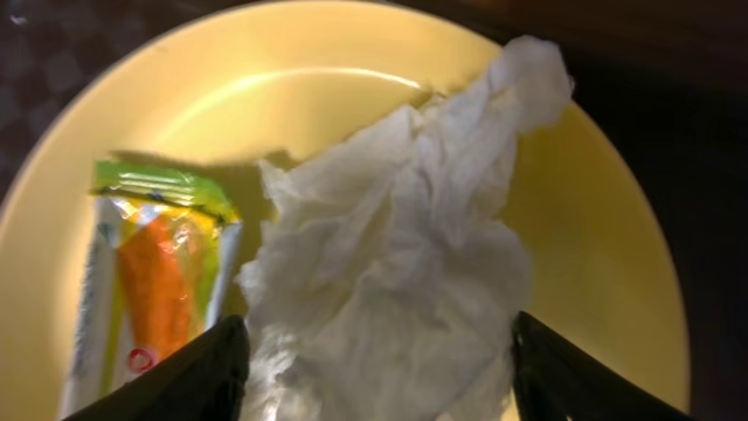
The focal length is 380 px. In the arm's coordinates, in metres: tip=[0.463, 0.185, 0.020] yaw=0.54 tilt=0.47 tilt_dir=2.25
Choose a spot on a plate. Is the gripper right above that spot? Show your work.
Plate: pixel (276, 75)
Going straight down, the gripper lands at: (369, 347)
Offset right in the image ≈ -0.027 m
Offset up in the image ≈ 0.072 m
Image right, in the arm's axes = (cos(yaw), sin(yaw)) = (cos(0.54), sin(0.54)) = (0.858, 0.514)
Image up, in the arm's axes = (-sin(yaw), cos(yaw)) = (-0.514, 0.858)
Move = offset right × image right + offset up × image up = -0.027 × (0.858, 0.514) + 0.072 × (-0.514, 0.858) = (-0.060, 0.048) m
New position = tip + move = (0.463, 0.185) + (-0.060, 0.048) = (0.403, 0.233) m
Distance to move = √((-0.060)² + 0.048²) = 0.077 m
Lined up (within 0.02 m)? 0.077 ≥ 0.02, so no
